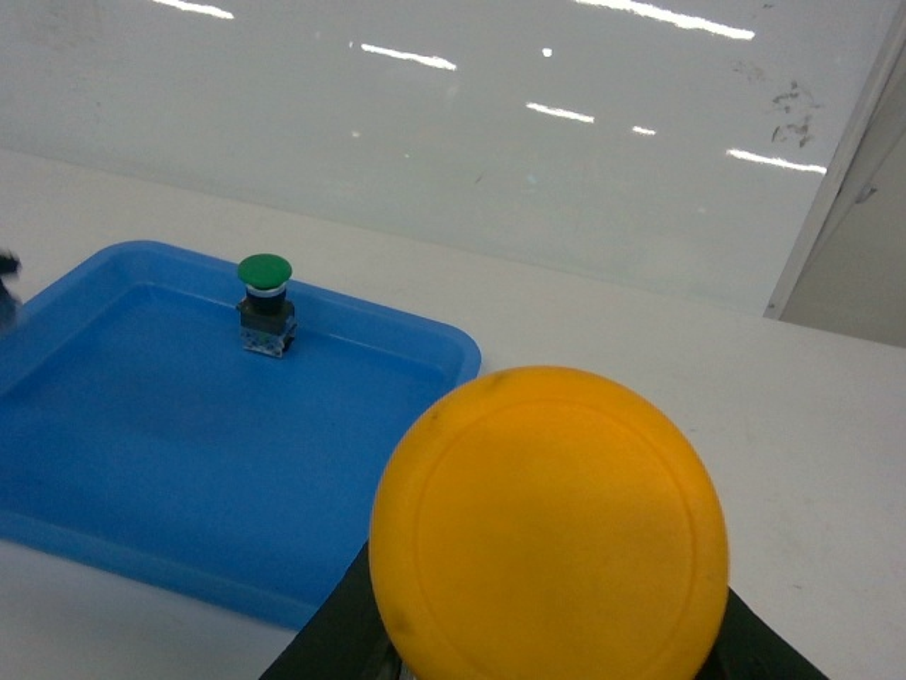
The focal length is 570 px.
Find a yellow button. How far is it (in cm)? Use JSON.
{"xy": [548, 537], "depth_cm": 6.3}
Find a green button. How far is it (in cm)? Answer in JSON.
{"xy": [265, 269], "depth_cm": 39.8}
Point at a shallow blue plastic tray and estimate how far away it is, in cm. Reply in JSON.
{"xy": [174, 459], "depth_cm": 35.8}
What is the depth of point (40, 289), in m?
0.453
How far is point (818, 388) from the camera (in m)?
0.547
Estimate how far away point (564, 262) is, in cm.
63.1
